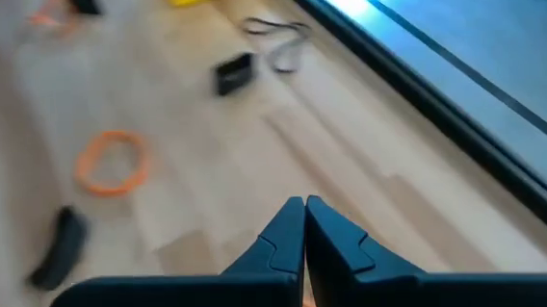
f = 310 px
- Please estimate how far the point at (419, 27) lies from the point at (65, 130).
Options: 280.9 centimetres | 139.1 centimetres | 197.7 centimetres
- 197.7 centimetres
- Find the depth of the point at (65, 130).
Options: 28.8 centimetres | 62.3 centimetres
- 28.8 centimetres
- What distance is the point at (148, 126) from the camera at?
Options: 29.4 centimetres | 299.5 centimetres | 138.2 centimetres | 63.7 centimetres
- 29.4 centimetres
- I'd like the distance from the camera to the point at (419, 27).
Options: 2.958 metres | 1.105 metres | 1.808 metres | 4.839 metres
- 1.808 metres
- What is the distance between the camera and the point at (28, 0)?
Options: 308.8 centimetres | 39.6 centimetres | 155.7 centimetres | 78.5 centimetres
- 39.6 centimetres
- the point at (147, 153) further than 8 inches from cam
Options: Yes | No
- Yes
